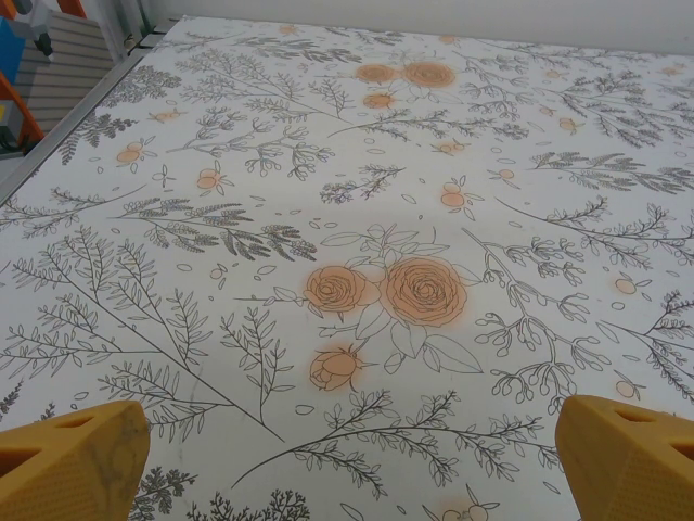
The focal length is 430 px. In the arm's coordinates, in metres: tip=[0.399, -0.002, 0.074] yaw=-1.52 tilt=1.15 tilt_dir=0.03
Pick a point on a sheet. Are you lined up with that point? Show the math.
Sheet: pixel (352, 252)
Going straight down, the gripper lands at: (345, 493)
Offset right in the picture: about 0.004 m
Offset up in the picture: about 0.108 m
Picture right, in the arm's axes = (cos(yaw), sin(yaw)) = (cos(-1.52), sin(-1.52)) = (0.051, -0.999)
Picture up, in the arm's axes = (-sin(yaw), cos(yaw)) = (0.999, 0.051)
Move = offset right * picture right + offset up * picture up = 0.004 * (0.051, -0.999) + 0.108 * (0.999, 0.051) = (0.108, 0.002) m
Goal = tip + move = (0.399, -0.002) + (0.108, 0.002) = (0.507, 0.000) m
Length of the move = sqrt(0.108^2 + 0.002^2) = 0.108 m
Lined up (within 0.02 m)? 0.108 >= 0.02, so no
